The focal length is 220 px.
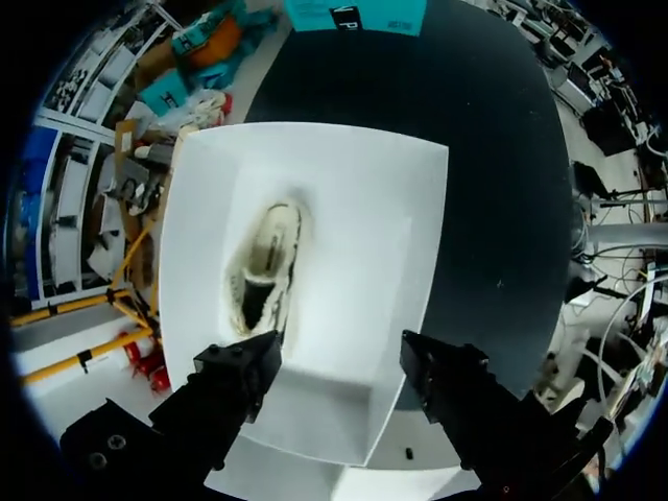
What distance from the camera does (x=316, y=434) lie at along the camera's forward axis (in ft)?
0.763

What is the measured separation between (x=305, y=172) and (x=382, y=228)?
0.466 ft

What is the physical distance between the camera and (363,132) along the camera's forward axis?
0.573 ft

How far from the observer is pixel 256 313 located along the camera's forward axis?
25.3 centimetres

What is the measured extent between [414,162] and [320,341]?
0.924ft

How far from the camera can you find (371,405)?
0.945 feet

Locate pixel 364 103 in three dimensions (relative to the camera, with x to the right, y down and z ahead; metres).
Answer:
(0.041, -0.255, 0.304)

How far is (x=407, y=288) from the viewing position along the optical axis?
267 mm

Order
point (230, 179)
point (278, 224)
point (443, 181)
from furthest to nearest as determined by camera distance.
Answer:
point (230, 179)
point (278, 224)
point (443, 181)

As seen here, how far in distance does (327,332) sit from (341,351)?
0.127 ft

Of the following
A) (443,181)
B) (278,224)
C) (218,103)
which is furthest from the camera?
(218,103)

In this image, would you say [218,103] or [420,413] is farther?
[218,103]

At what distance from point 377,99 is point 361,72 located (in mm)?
77

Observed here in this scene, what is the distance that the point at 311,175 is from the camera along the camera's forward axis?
314 millimetres

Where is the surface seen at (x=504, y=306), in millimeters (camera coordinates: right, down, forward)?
(279, 84, 292)

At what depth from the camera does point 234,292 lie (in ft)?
0.822

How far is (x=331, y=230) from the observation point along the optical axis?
31.6 centimetres

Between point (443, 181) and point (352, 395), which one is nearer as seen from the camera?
point (443, 181)

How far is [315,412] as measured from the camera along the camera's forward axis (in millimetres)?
278

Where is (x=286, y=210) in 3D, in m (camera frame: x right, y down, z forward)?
(-0.070, -0.060, 0.278)

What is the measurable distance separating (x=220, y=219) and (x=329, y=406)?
346mm

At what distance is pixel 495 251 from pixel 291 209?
0.316m
